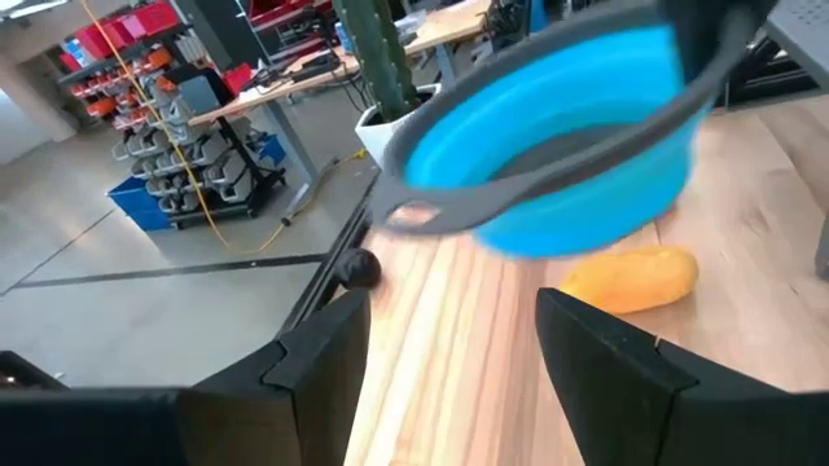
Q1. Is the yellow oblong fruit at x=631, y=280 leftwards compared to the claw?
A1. no

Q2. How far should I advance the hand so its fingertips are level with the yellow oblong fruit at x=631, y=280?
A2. approx. 0.225 m

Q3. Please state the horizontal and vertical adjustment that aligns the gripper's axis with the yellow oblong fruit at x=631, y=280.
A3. right 0.171 m, down 0.101 m

